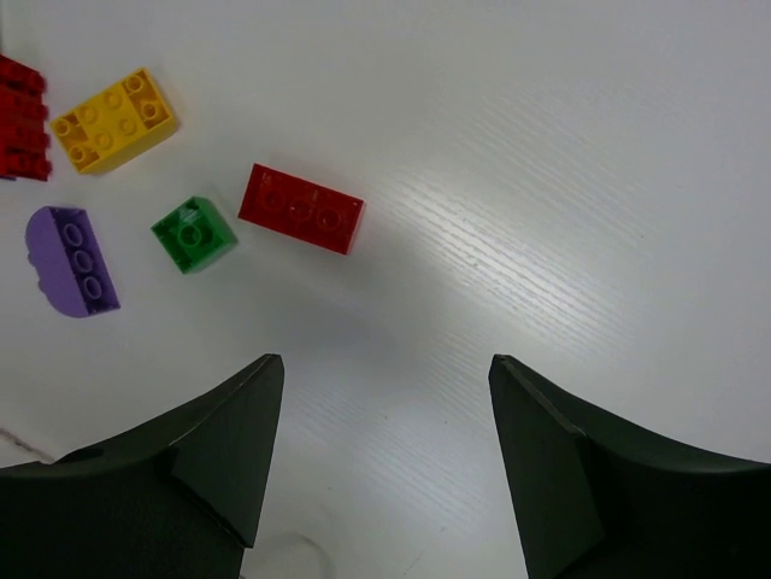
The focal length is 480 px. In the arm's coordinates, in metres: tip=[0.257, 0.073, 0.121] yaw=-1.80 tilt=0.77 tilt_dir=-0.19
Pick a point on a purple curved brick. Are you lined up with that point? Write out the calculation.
Purple curved brick: at (65, 256)
Spot straight below the gripper: (397, 312)
Gap right in the image ≈ -0.181 m
Gap up in the image ≈ 0.035 m
Image right, in the arm's axes = (cos(yaw), sin(yaw)) = (cos(-1.80), sin(-1.80)) = (-0.227, -0.974)
Image up, in the arm's axes = (-sin(yaw), cos(yaw)) = (0.974, -0.227)
Move = gap right × image right + gap up × image up = -0.181 × (-0.227, -0.974) + 0.035 × (0.974, -0.227) = (0.075, 0.168) m
Target = tip + move = (0.257, 0.073) + (0.075, 0.168) = (0.332, 0.241) m
Length of the move = √(0.075² + 0.168²) = 0.184 m
Lined up (within 0.02 m)? 0.184 ≥ 0.02, so no
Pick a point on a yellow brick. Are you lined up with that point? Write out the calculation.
Yellow brick: at (129, 117)
Spot straight below the gripper: (397, 312)
Gap right in the image ≈ -0.146 m
Gap up in the image ≈ 0.110 m
Image right, in the arm's axes = (cos(yaw), sin(yaw)) = (cos(-1.80), sin(-1.80)) = (-0.227, -0.974)
Image up, in the arm's axes = (-sin(yaw), cos(yaw)) = (0.974, -0.227)
Move = gap right × image right + gap up × image up = -0.146 × (-0.227, -0.974) + 0.110 × (0.974, -0.227) = (0.140, 0.117) m
Target = tip + move = (0.257, 0.073) + (0.140, 0.117) = (0.397, 0.190) m
Length of the move = √(0.140² + 0.117²) = 0.182 m
Lined up (within 0.02 m)? 0.182 ≥ 0.02, so no
